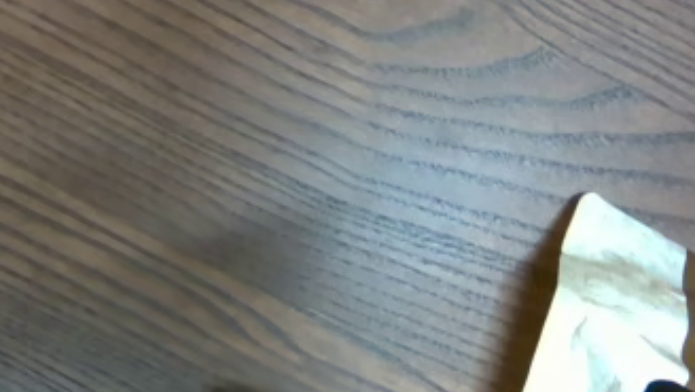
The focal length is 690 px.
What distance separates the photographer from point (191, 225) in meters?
0.234

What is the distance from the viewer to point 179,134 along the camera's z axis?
0.764ft

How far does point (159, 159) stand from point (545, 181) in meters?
0.135

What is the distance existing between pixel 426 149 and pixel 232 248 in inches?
3.01

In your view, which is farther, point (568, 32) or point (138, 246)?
point (568, 32)

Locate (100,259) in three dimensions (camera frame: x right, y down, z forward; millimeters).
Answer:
(-85, 22, 229)

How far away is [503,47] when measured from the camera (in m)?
0.251

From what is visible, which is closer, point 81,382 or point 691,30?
point 81,382

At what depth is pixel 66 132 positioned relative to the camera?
22.6cm

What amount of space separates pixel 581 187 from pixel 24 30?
0.664 feet

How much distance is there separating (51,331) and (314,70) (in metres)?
0.129

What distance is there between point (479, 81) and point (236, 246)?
103mm

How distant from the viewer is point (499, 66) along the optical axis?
0.251m

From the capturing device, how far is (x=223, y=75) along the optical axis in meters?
0.235

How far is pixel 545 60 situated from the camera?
0.254m

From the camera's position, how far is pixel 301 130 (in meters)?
0.240

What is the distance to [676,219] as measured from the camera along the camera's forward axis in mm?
263

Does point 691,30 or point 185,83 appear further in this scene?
point 691,30

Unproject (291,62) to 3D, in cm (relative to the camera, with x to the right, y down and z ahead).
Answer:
(-2.0, -4.6, 23.9)

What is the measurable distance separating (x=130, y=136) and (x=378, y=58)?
0.297ft

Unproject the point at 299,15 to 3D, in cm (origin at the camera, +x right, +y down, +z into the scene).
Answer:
(-1.7, -6.3, 23.9)
